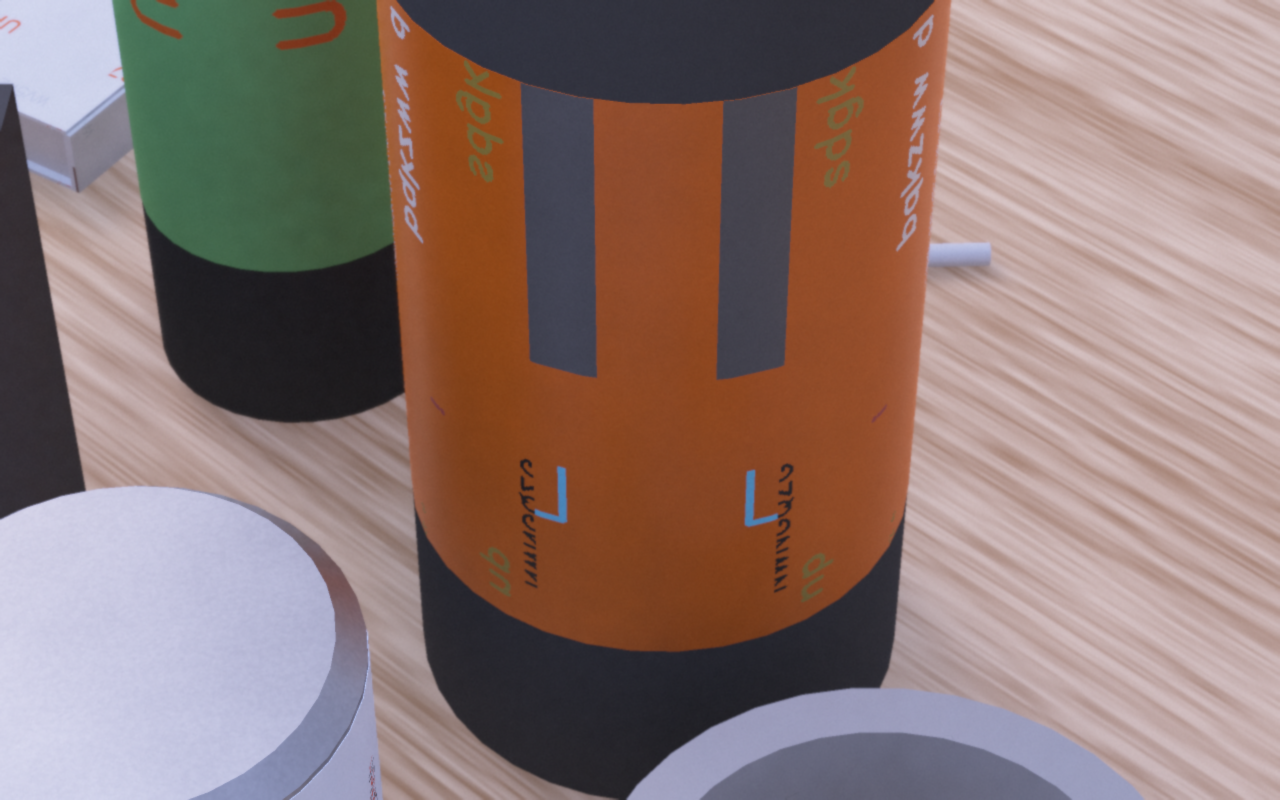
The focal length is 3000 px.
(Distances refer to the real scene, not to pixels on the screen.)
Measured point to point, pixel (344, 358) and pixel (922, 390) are 116 mm apart.
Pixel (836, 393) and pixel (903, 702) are 52 mm apart.
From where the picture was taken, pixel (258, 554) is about 403 mm away.
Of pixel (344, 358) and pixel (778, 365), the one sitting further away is pixel (344, 358).
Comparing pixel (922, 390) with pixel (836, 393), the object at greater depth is pixel (922, 390).
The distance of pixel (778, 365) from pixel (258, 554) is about 96 mm.
